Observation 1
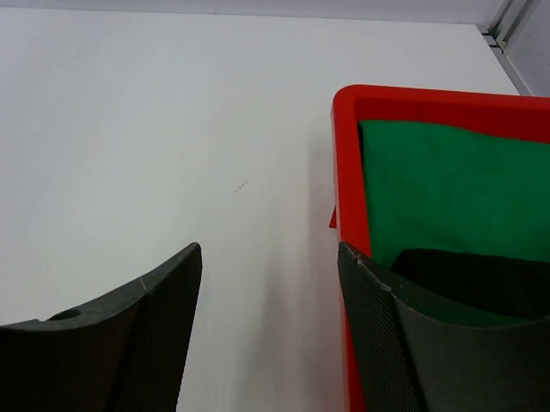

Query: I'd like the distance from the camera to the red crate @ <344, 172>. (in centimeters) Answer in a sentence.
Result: I'd say 19 cm.
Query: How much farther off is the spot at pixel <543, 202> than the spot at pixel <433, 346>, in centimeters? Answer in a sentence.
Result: It's 14 cm farther away.
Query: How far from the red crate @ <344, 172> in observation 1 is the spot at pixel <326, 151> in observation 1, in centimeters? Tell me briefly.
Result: Best guess: 12 cm.
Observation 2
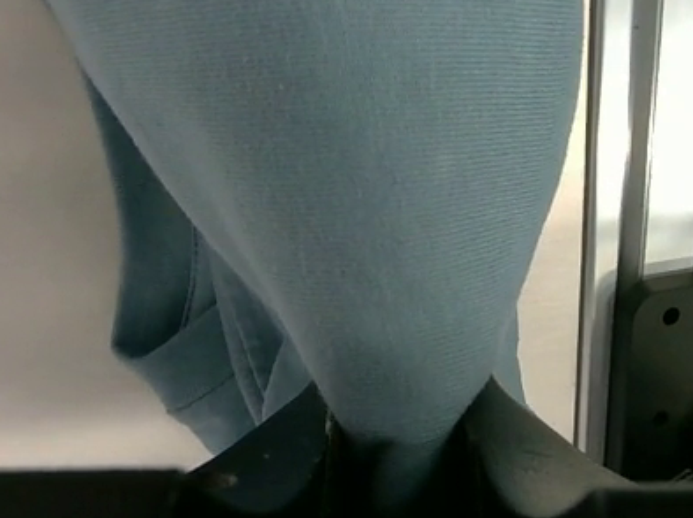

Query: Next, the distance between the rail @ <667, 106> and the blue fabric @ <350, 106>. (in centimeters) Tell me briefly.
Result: Roughly 15 cm.
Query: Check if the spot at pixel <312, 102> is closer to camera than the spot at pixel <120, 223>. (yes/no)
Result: yes
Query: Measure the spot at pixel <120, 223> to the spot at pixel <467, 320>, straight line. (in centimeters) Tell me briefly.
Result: Approximately 12 cm.
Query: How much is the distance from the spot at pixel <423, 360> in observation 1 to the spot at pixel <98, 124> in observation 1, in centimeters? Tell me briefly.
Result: Roughly 33 cm in a straight line.
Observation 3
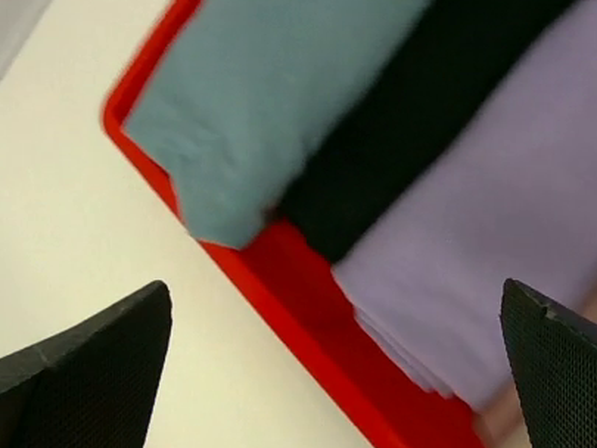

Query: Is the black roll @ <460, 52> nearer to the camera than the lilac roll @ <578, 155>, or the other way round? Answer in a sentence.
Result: The lilac roll is closest.
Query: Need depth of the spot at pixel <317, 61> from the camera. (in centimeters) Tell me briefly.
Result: Roughly 28 cm.
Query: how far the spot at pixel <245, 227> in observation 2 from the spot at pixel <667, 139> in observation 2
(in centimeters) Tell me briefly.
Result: ~16 cm
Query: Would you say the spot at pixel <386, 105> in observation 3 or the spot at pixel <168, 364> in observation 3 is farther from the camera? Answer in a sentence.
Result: The spot at pixel <168, 364> in observation 3 is more distant.
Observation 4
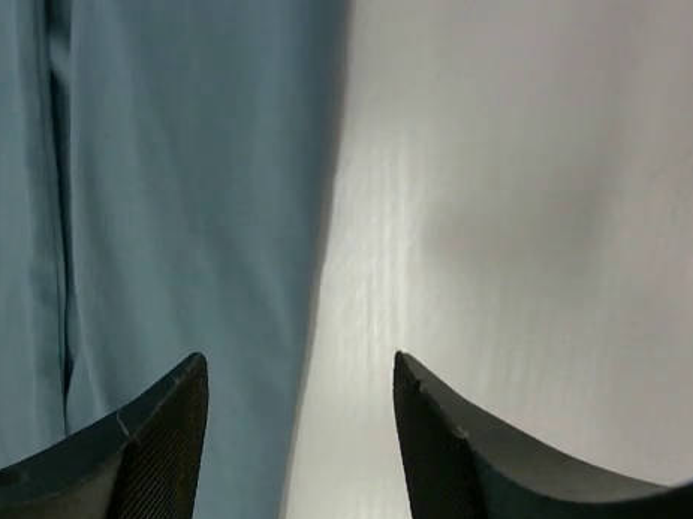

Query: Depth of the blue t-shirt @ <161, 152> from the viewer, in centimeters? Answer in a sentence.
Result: It's roughly 23 cm from the lens.
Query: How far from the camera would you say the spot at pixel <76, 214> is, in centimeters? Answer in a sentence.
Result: The camera is 26 cm from the spot at pixel <76, 214>.
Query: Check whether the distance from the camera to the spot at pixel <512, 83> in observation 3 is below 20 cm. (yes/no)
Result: no
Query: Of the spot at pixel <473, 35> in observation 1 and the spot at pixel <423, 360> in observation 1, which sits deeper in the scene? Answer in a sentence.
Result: The spot at pixel <473, 35> in observation 1 is more distant.
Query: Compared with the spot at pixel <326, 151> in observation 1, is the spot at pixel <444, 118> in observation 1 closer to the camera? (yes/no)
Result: yes
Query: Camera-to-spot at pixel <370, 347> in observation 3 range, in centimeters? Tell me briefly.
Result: Somewhere near 29 cm.
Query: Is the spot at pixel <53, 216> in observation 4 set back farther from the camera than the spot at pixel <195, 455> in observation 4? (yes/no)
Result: yes
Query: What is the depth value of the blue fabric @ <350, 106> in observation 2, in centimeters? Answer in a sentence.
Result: The depth is 9 cm.
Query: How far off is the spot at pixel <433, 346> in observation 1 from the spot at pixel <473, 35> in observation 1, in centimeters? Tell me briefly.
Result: Estimated: 49 cm.
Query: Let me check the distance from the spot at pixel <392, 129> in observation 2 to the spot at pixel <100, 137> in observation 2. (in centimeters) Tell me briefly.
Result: Somewhere around 11 cm.
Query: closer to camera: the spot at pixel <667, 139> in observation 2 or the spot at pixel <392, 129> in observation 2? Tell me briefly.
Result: Closer: the spot at pixel <392, 129> in observation 2
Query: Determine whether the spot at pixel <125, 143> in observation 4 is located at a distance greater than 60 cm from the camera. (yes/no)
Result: no
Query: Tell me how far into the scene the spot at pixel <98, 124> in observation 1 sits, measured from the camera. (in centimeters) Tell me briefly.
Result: Roughly 31 cm.
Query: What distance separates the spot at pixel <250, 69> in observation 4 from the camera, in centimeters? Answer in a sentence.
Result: The camera is 21 cm from the spot at pixel <250, 69> in observation 4.
